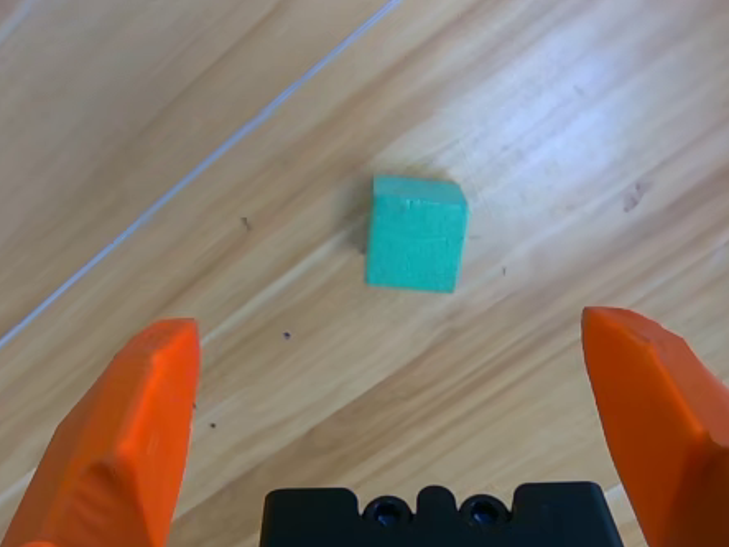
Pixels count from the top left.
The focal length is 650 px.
In the actual world, pixel (247, 346) is how far from pixel (180, 216)? Say it as you would aloud.
Answer:
eight centimetres
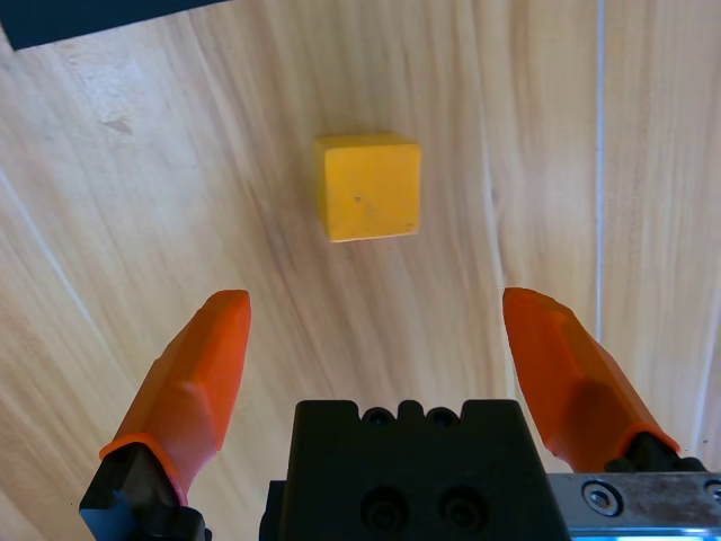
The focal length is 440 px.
In the actual world, pixel (649, 265) is how far from pixel (585, 131)? Say it as you would aloud.
Answer:
eleven centimetres
